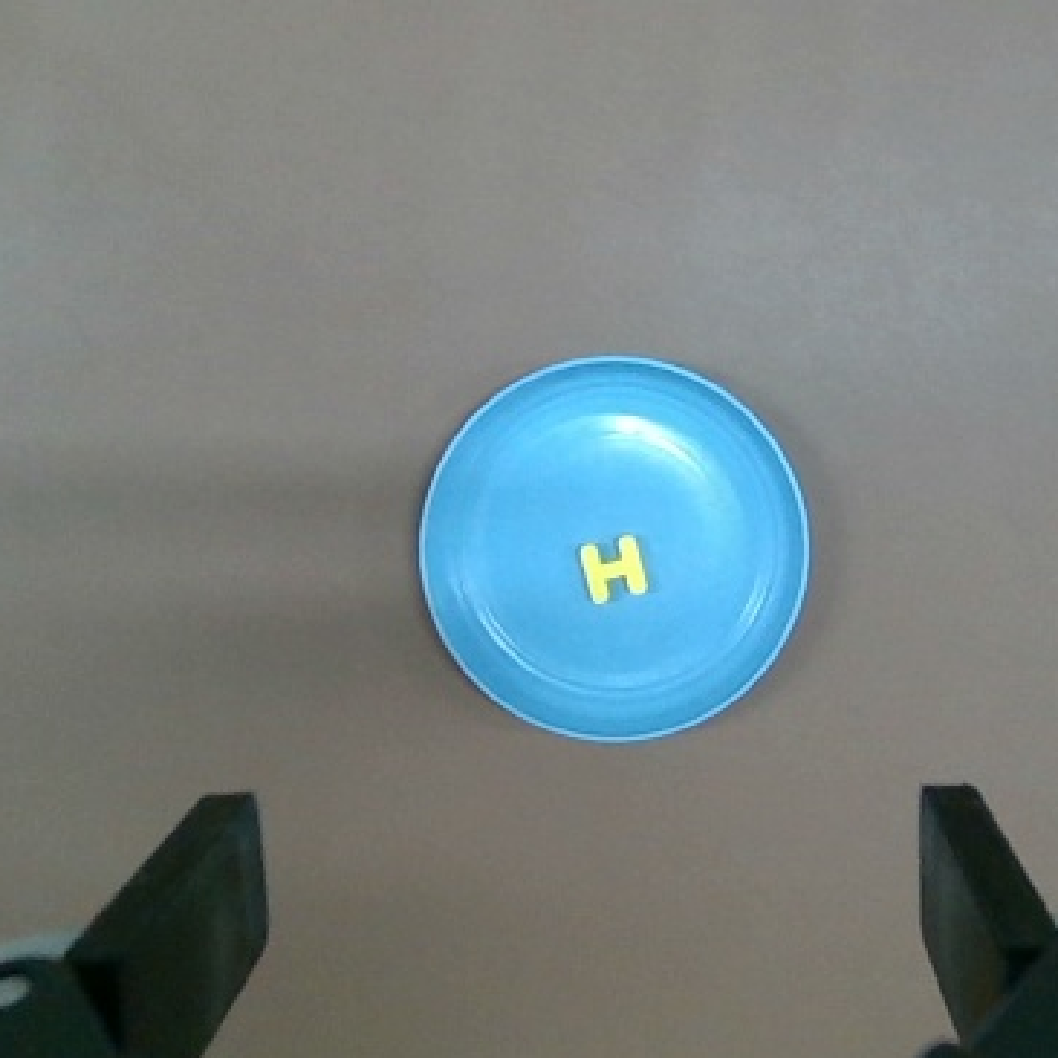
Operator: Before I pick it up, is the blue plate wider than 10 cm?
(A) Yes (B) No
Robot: A
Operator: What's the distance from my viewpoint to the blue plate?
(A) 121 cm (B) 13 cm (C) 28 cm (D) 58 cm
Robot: D
